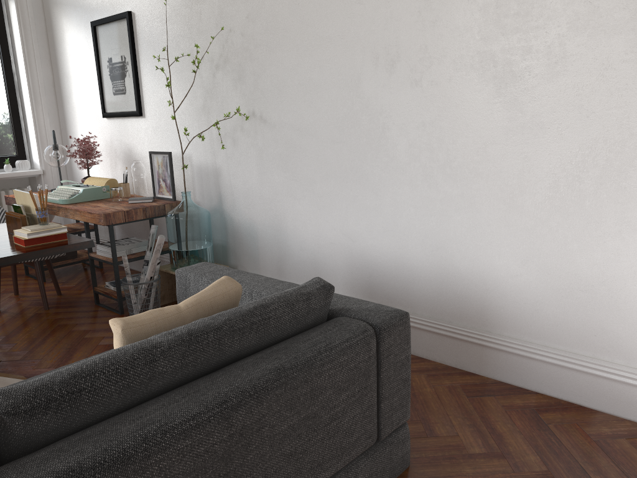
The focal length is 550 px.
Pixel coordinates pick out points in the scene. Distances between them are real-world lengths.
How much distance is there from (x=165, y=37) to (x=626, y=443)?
3.90 m

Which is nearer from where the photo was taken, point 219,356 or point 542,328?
point 219,356

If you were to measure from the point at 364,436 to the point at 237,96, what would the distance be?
8.55ft

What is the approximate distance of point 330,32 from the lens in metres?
3.13

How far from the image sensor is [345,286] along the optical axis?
136 inches

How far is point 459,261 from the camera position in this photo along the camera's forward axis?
2870 millimetres

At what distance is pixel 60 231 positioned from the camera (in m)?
2.90

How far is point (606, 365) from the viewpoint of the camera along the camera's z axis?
8.08 feet

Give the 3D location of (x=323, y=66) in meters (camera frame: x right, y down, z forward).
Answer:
(0.03, -1.07, 3.21)

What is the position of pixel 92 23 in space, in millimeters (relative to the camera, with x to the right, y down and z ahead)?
(-1947, -1965, 4763)

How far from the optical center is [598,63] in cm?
226

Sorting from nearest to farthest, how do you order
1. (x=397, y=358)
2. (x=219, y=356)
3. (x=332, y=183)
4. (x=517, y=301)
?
(x=219, y=356) → (x=397, y=358) → (x=517, y=301) → (x=332, y=183)

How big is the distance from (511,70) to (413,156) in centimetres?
65

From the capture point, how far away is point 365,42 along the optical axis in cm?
299

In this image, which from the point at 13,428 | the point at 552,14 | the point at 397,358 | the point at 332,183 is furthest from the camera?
the point at 332,183

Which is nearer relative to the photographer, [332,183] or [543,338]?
[543,338]

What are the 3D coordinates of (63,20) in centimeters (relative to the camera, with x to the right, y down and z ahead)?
(-238, -215, 516)

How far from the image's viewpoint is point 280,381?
5.11 feet

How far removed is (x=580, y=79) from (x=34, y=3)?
5148 mm

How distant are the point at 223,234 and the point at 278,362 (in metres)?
2.67

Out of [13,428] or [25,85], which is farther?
[25,85]

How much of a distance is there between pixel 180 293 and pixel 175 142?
2.03 meters

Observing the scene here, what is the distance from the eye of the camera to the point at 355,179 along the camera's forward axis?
3222 mm
